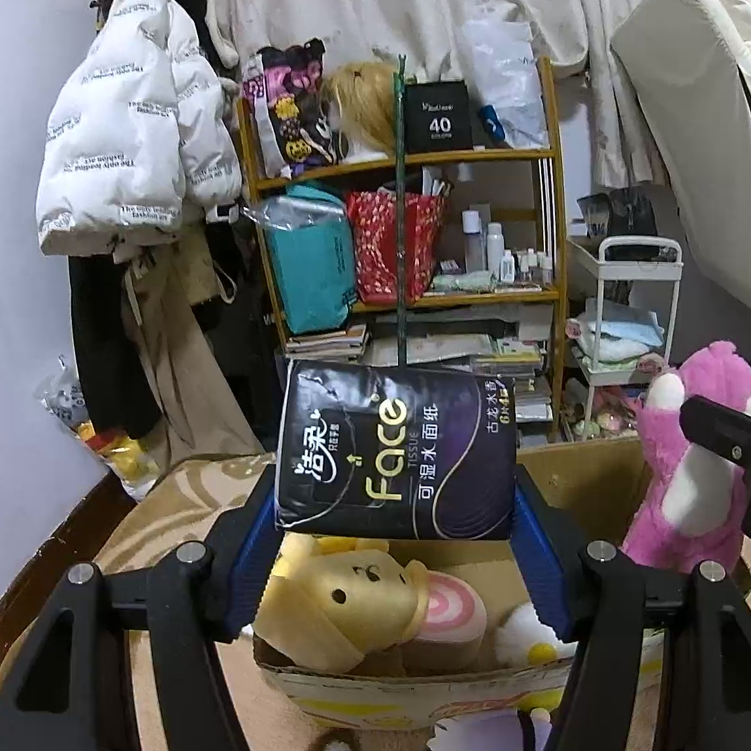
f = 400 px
**Question:** Find the depth of the pink swirl roll plush at 446,644. Use cm.
**Answer:** 18.7 cm

**Question:** whats closer to the camera the cardboard box at 599,479 or the yellow bear plush at 337,600
**Answer:** the yellow bear plush

**Question:** open gripper how much for the black tissue pack at 381,453? Use cm.
**Answer:** 4.4 cm

**Question:** Which is farther from the spot the photo was taken from, the black tissue pack at 381,453 or the purple-white plush at 693,508?
**Answer:** the purple-white plush

